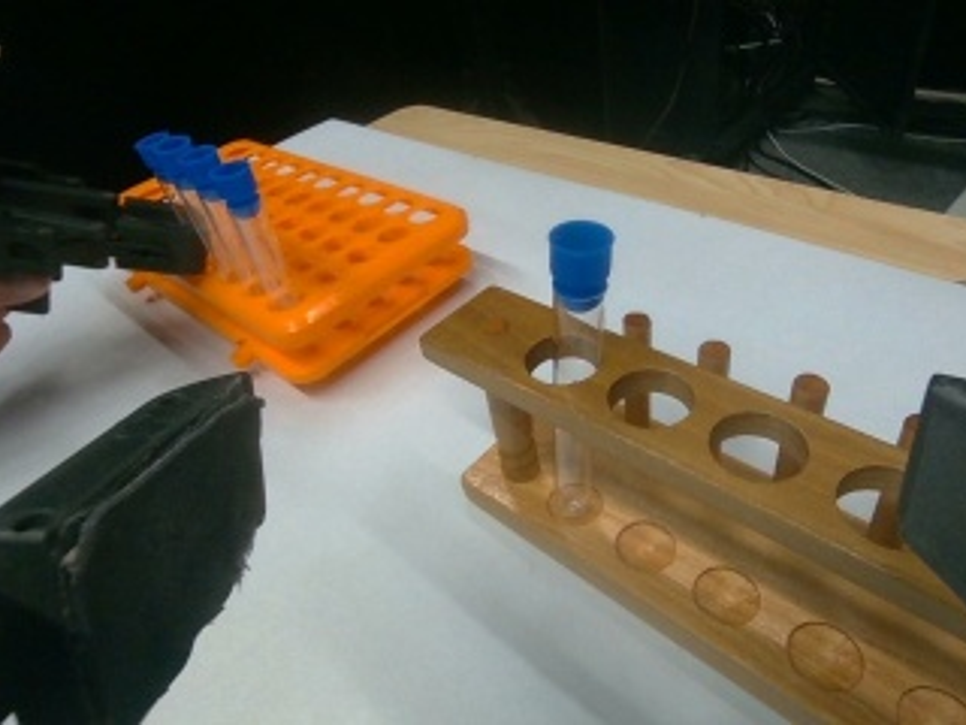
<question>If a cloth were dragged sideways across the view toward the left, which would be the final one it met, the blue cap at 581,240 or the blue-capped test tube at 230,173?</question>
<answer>the blue-capped test tube</answer>
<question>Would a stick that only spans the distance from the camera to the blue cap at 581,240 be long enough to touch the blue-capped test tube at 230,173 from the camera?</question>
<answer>no</answer>
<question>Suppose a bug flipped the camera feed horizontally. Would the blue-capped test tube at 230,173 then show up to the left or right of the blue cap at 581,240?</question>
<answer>right</answer>
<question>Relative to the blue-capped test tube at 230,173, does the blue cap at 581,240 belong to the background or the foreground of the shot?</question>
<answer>the foreground</answer>
